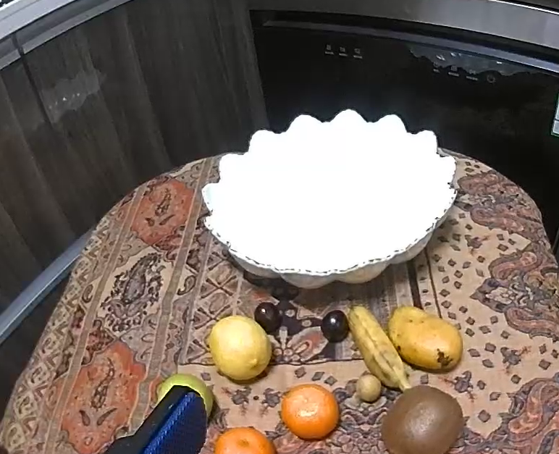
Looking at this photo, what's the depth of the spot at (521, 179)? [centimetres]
60.6 centimetres
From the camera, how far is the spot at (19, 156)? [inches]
22.7 inches
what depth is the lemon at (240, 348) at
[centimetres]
37.6 centimetres
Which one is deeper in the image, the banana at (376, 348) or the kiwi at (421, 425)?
The banana
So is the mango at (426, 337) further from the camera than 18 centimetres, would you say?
Yes
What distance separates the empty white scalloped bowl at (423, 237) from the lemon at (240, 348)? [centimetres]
19.5 centimetres
